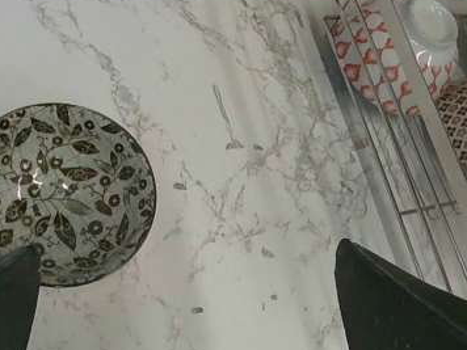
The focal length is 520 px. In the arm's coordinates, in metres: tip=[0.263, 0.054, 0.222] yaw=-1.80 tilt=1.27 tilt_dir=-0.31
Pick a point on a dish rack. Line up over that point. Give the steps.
Dish rack: pixel (447, 223)
Where the gripper would land: (105, 336)
Gap right in the image ≈ 0.298 m
Gap up in the image ≈ 0.106 m
Image right, in the arm's axes = (cos(yaw), sin(yaw)) = (cos(-1.80), sin(-1.80)) = (-0.227, -0.974)
Image up, in the arm's axes = (-sin(yaw), cos(yaw)) = (0.974, -0.227)
Move = gap right * image right + gap up * image up = 0.298 * (-0.227, -0.974) + 0.106 * (0.974, -0.227) = (0.036, -0.314) m
New position = tip + move = (0.263, 0.054) + (0.036, -0.314) = (0.299, -0.260) m
Length of the move = sqrt(0.036^2 + (-0.314)^2) = 0.316 m
Lined up before moving (within 0.02 m)? 0.316 >= 0.02, so no
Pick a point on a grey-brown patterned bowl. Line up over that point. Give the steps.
Grey-brown patterned bowl: pixel (57, 180)
Where the gripper would land: (105, 336)
Gap right in the image ≈ -0.041 m
Gap up in the image ≈ 0.102 m
Image right, in the arm's axes = (cos(yaw), sin(yaw)) = (cos(-1.80), sin(-1.80)) = (-0.227, -0.974)
Image up, in the arm's axes = (-sin(yaw), cos(yaw)) = (0.974, -0.227)
Move = gap right * image right + gap up * image up = -0.041 * (-0.227, -0.974) + 0.102 * (0.974, -0.227) = (0.109, 0.017) m
New position = tip + move = (0.263, 0.054) + (0.109, 0.017) = (0.372, 0.071) m
Length of the move = sqrt(0.109^2 + 0.017^2) = 0.110 m
Lined up before moving (within 0.02 m)? 0.110 >= 0.02, so no
